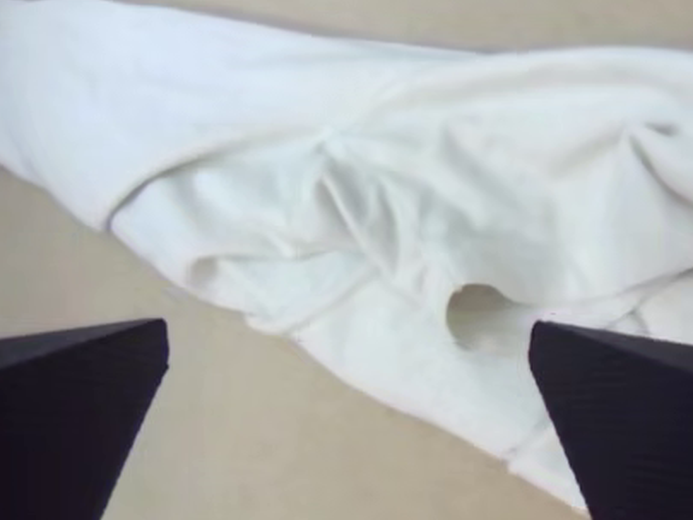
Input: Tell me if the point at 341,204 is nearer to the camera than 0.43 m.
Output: Yes
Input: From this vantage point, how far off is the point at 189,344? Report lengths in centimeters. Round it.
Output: 29 cm
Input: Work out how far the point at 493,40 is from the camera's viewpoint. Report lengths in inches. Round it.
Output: 9 in
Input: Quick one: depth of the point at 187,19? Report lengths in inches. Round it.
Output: 12 in
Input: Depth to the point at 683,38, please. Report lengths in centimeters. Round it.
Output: 21 cm
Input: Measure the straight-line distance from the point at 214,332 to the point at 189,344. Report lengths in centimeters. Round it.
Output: 2 cm
